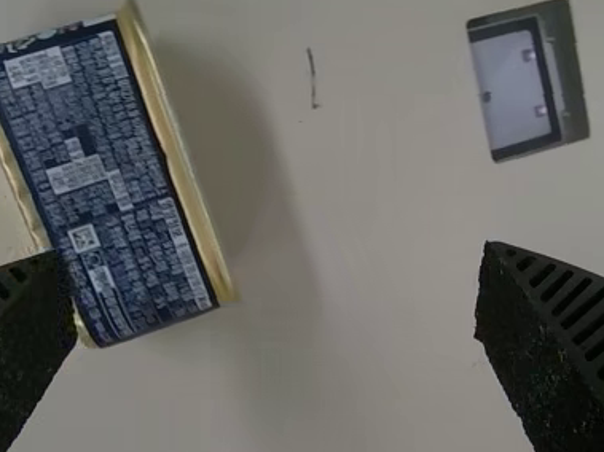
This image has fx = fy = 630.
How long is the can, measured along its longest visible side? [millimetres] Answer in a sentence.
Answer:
It comes to about 91 millimetres.
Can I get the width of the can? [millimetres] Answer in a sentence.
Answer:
It's about 49 millimetres across.
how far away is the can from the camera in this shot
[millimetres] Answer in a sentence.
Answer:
It's roughly 177 millimetres from the lens.
